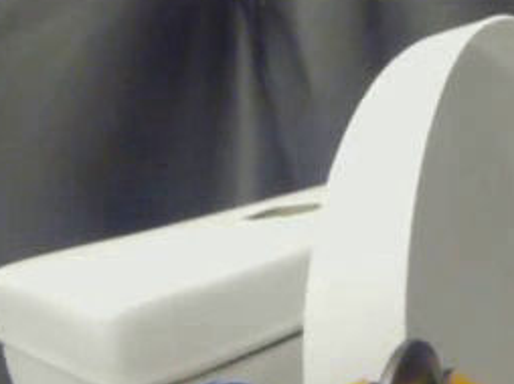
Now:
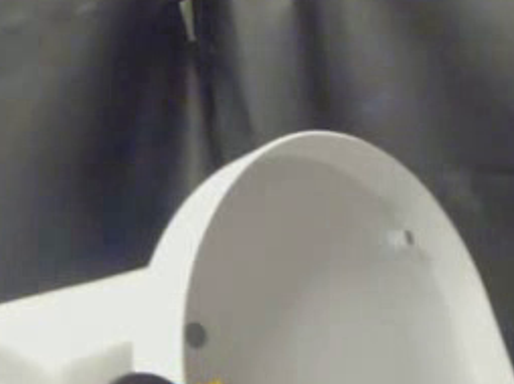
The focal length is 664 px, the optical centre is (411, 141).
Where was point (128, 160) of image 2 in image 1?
[175, 109]
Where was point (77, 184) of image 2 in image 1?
[122, 132]
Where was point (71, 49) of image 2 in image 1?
out of view
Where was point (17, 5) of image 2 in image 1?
out of view
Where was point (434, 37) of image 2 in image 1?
out of view
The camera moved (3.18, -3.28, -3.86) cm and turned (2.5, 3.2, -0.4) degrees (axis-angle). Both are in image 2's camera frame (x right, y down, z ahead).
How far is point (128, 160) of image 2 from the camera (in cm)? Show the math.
Same point in image 1: (175, 109)
Lens distortion: too large to triangulate
Depth by eye ~ 66.5 cm
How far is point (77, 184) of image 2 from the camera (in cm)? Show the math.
Same point in image 1: (122, 132)
Lens distortion: too large to triangulate
Depth by eye ~ 60.1 cm
